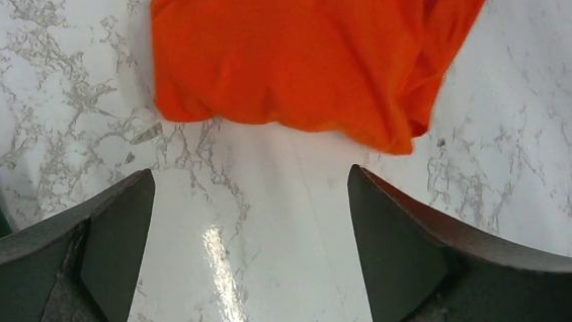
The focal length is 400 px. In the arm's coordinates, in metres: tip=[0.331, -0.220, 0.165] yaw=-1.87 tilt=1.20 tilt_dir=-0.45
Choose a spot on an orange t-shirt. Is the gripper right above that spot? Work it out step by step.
Orange t-shirt: pixel (339, 34)
Where the gripper would land: (176, 213)
Offset right in the picture ≈ 0.104 m
Offset up in the picture ≈ 0.129 m
Picture right, in the arm's axes = (cos(yaw), sin(yaw)) = (cos(-1.87), sin(-1.87)) = (-0.295, -0.956)
Picture up, in the arm's axes = (-sin(yaw), cos(yaw)) = (0.956, -0.295)
Move = offset right · picture right + offset up · picture up = 0.104 · (-0.295, -0.956) + 0.129 · (0.956, -0.295) = (0.093, -0.137) m
Target = tip + move = (0.331, -0.220) + (0.093, -0.137) = (0.424, -0.357) m
Length of the move = √(0.093² + (-0.137)²) = 0.166 m
Lined up (within 0.02 m)? 0.166 ≥ 0.02, so no
